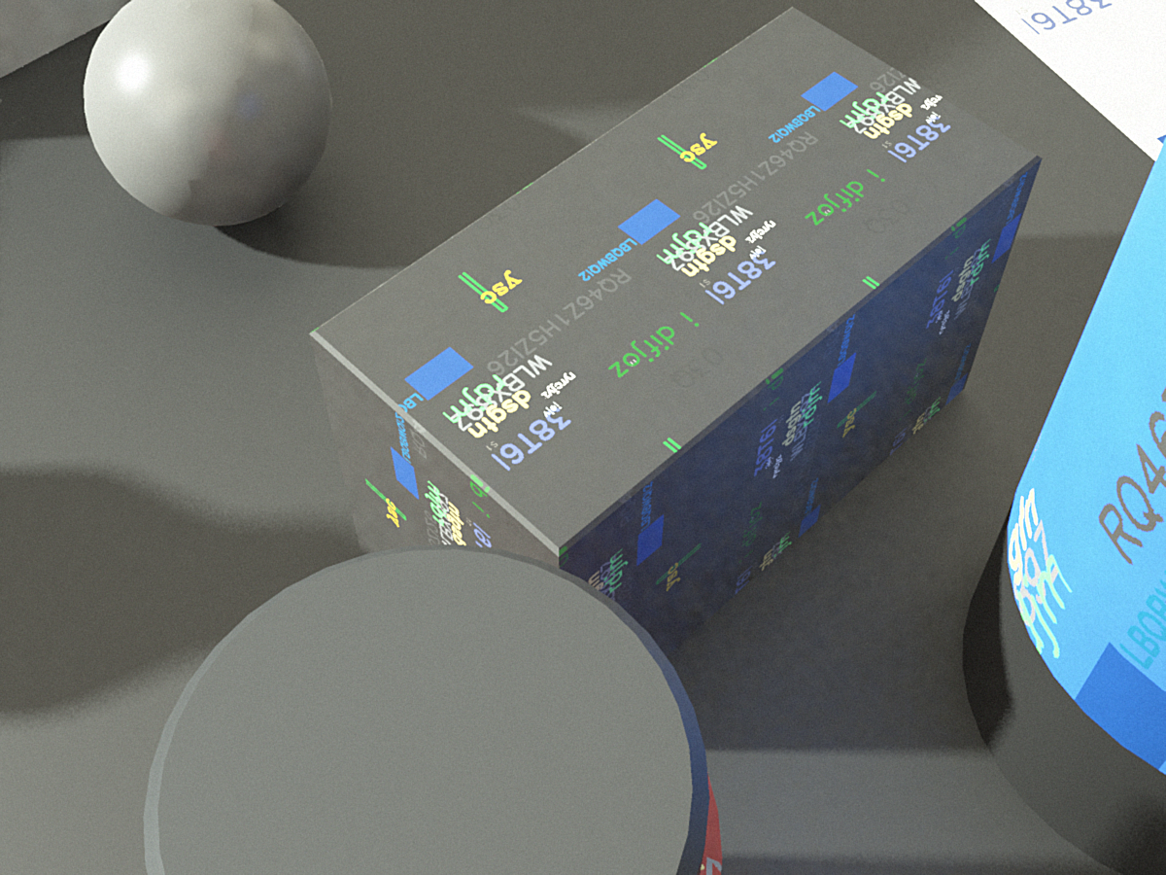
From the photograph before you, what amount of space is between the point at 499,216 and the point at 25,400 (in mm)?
133

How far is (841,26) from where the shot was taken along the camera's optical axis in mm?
409

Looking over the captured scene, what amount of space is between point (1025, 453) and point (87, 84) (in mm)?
226

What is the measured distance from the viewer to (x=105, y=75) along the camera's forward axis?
32.7 centimetres

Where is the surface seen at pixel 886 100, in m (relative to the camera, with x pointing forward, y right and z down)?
(0.285, 0.059, -0.065)

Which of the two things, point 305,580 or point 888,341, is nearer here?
point 305,580

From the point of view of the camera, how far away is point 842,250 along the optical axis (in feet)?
0.860

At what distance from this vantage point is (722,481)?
25.8 centimetres

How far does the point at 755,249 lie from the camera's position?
0.262 m

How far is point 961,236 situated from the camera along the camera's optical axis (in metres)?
0.271

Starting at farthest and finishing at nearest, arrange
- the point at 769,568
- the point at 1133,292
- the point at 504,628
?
1. the point at 769,568
2. the point at 1133,292
3. the point at 504,628

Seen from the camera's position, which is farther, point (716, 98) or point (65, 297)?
point (65, 297)

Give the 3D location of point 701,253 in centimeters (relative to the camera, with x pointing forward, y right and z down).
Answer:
(26.2, 2.1, -3.3)

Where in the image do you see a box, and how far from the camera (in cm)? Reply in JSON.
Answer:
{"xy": [683, 329], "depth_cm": 25.2}

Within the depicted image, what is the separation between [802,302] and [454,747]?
0.396 ft

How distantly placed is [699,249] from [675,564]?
0.057 m

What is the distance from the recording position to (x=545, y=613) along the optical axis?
172 mm

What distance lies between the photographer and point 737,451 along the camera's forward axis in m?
0.254
